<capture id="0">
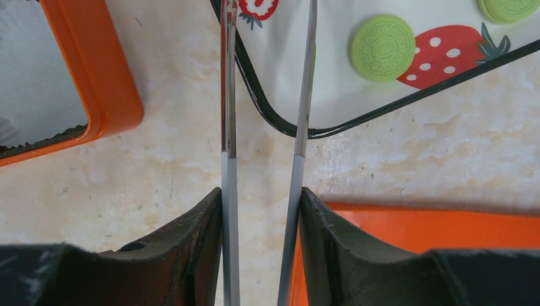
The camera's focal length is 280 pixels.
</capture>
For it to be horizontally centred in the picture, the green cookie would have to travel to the left.
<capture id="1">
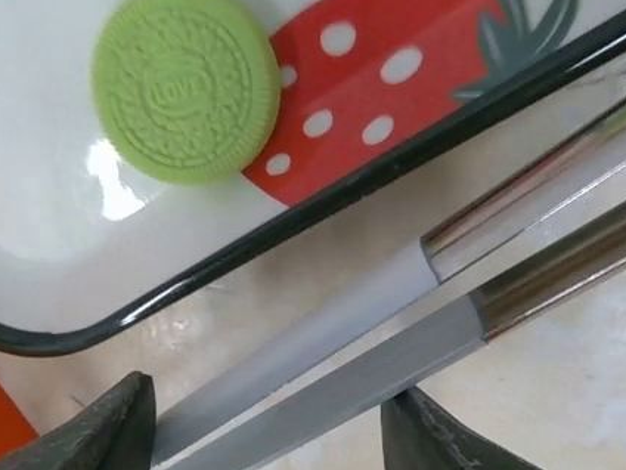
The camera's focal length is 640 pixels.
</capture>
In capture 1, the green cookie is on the left.
